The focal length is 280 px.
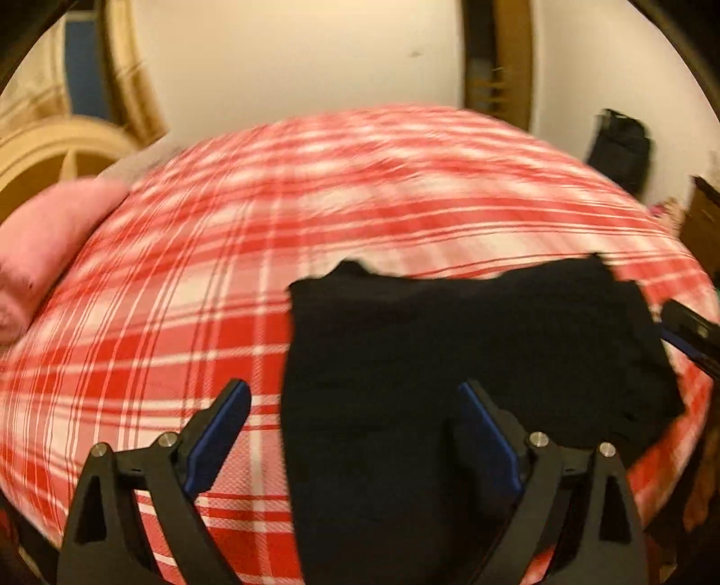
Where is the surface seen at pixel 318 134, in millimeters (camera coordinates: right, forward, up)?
(-99, 697, 511)

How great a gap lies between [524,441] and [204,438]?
102 mm

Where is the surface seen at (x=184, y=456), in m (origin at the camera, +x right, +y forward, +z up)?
(-0.049, 0.061, -0.044)

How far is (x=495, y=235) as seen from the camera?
271mm

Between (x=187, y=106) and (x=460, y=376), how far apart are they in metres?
1.975

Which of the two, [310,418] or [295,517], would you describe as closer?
[295,517]

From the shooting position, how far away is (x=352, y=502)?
10.8 centimetres

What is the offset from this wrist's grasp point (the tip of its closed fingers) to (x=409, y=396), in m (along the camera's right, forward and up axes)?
(0.033, 0.016, -0.015)

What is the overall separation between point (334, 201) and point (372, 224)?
8.7 centimetres

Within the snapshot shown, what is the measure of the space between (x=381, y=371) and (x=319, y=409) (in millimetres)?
42

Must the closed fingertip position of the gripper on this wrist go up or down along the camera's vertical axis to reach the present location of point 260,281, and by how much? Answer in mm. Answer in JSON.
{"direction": "up", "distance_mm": 59}

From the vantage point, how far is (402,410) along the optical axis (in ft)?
0.465

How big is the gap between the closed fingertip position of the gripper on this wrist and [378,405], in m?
0.029

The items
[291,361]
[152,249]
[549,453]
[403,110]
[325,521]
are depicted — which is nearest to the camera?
[549,453]

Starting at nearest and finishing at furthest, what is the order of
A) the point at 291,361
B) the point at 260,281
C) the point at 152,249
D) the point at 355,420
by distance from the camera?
the point at 355,420, the point at 291,361, the point at 260,281, the point at 152,249

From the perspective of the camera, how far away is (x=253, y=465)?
0.139 m

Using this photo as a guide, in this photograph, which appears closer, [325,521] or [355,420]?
[325,521]

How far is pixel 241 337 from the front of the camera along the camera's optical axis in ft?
0.672

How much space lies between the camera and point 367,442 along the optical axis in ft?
0.433

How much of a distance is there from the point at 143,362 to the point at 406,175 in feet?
1.412

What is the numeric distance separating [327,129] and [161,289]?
0.729 m

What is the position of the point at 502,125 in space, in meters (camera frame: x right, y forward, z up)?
(0.601, 0.799, 0.721)

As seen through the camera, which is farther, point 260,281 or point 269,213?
point 269,213

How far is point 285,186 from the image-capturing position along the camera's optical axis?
0.418 m

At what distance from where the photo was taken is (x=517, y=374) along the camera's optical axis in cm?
14.0

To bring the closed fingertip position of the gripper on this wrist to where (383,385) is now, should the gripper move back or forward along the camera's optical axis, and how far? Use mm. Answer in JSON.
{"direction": "forward", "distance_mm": 22}

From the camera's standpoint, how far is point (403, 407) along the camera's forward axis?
143 millimetres
